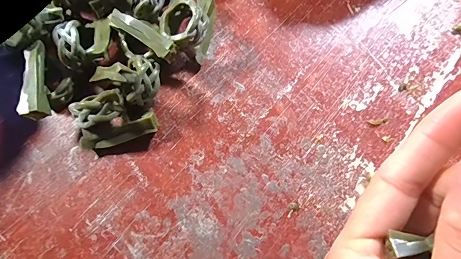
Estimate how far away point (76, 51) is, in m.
0.157
